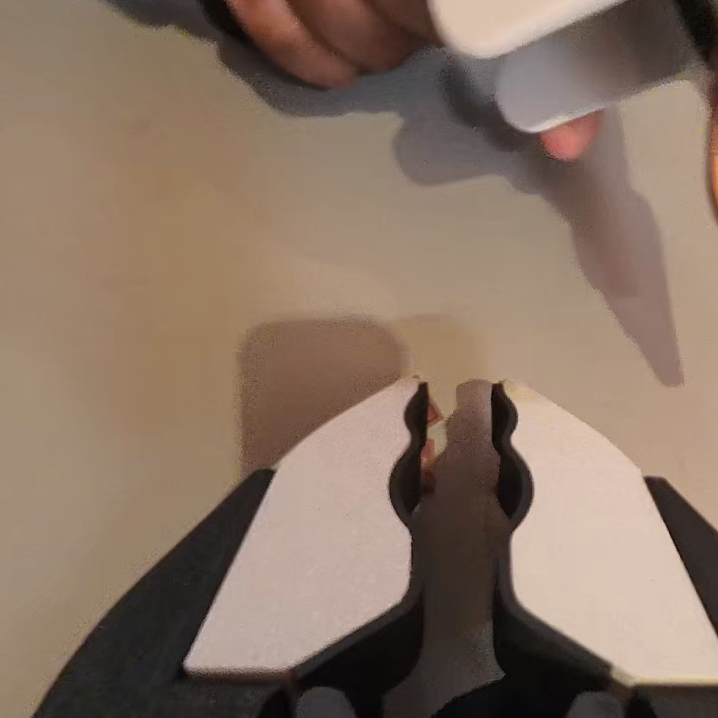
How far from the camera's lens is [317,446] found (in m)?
0.10

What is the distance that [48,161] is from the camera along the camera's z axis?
7.60 inches

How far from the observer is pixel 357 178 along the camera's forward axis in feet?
0.60

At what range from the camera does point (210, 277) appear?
7.04 inches

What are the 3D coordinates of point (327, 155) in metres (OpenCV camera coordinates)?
(-0.008, -0.065, 0.186)

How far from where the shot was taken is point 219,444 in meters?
0.17

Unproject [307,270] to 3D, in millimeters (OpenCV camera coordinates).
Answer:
(-14, -27, 177)

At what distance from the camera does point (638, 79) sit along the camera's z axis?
0.421ft

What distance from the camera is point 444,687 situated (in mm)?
140

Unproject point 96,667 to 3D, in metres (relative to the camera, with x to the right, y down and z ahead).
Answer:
(-0.030, 0.037, 0.066)

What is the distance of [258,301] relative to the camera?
17.5cm

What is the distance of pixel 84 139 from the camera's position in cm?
19.4
